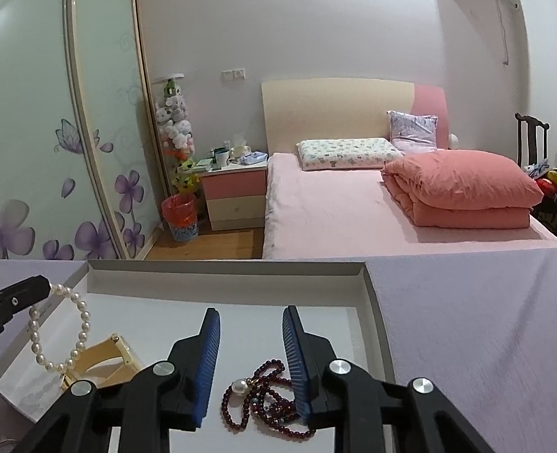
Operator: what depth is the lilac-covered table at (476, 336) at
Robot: The camera is 19.2cm from the lilac-covered table at (476, 336).
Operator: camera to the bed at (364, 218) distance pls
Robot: I'd say 107.9cm.
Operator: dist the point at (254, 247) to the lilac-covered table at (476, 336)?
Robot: Roughly 162.8cm.
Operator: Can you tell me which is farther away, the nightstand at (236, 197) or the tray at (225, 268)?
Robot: That's the nightstand.
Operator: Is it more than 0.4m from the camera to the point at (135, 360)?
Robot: No
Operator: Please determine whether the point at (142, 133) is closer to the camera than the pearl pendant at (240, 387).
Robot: No
